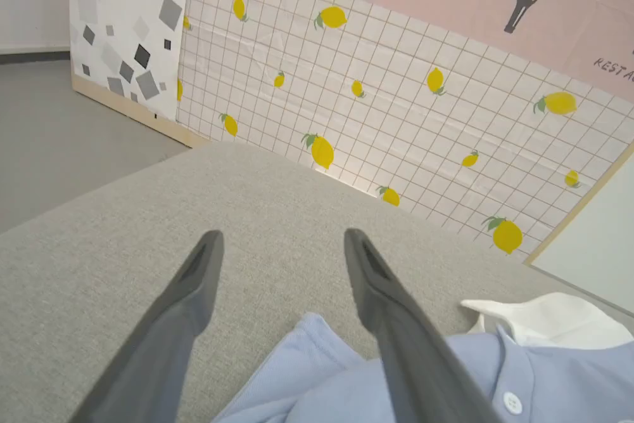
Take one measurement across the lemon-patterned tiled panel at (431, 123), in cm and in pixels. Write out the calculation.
Actual size ≈ 120.9 cm
Endpoints: (187, 30), (593, 185)
Size in pixels = sqrt((593 - 187)^2 + (185 - 30)^2) = 435 px
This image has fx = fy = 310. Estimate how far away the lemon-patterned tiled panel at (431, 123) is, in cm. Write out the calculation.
Depth = focal length * actual size / size in pixels = 310 * 120.9 / 435 = 86.2 cm
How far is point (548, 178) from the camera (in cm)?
76.5
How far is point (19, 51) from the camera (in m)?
1.389
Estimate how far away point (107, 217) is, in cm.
29.9
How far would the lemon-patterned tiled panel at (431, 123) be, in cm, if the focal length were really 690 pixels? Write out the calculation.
Depth = focal length * actual size / size in pixels = 690 * 120.9 / 435 = 191.8 cm
